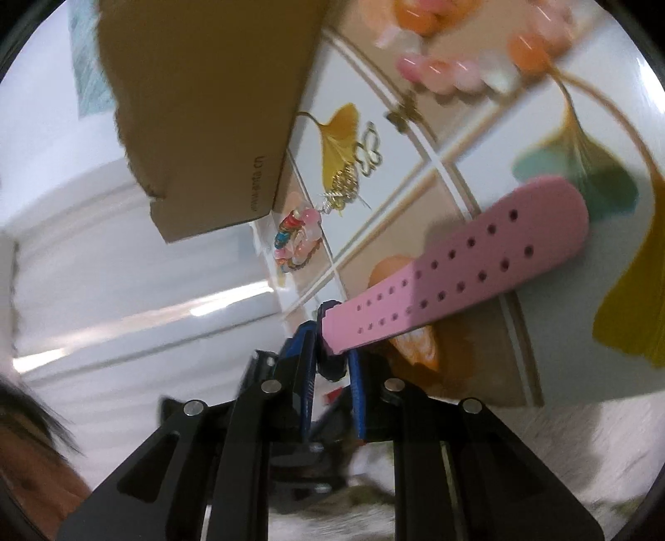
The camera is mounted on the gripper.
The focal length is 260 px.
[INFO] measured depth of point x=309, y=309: 22.5 centimetres
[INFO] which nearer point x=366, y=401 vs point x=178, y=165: point x=366, y=401
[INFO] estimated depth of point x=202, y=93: 9.6 centimetres
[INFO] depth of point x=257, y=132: 14.5 centimetres
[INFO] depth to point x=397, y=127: 7.6 centimetres
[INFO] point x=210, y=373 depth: 118.8 centimetres
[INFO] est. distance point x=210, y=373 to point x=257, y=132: 134.8 centimetres
